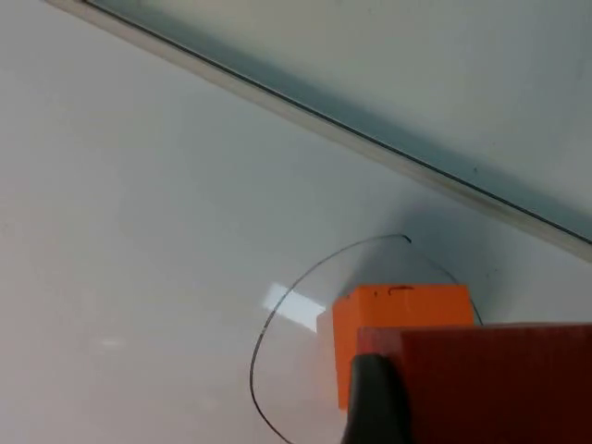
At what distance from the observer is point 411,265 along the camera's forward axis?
305 millimetres

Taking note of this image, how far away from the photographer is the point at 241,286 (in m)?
0.289

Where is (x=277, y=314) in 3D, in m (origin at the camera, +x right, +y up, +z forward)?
(-0.011, -0.041, 0.287)

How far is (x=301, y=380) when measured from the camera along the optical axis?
0.279 m

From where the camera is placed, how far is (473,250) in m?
0.313

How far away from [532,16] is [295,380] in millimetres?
276

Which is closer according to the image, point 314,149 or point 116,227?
point 116,227

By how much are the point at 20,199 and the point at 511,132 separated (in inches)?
10.87

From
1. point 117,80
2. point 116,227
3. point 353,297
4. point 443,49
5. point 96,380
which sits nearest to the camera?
point 353,297

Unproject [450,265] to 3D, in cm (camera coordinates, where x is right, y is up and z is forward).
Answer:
(8.1, -1.8, 30.8)

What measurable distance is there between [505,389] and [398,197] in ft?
0.698

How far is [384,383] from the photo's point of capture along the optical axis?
0.324ft

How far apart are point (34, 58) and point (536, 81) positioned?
0.294m

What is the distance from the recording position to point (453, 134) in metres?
0.337

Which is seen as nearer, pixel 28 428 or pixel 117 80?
pixel 28 428

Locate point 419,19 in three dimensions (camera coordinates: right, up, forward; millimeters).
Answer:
(75, 133, 357)

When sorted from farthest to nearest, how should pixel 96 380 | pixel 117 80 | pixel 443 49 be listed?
pixel 443 49 > pixel 117 80 > pixel 96 380

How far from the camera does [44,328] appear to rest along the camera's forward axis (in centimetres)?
27.0

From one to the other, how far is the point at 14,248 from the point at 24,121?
0.069m

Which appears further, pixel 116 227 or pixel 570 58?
pixel 570 58

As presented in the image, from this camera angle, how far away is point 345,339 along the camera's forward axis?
260mm

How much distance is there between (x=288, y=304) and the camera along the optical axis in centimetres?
28.9

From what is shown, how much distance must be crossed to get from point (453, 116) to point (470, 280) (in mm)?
101
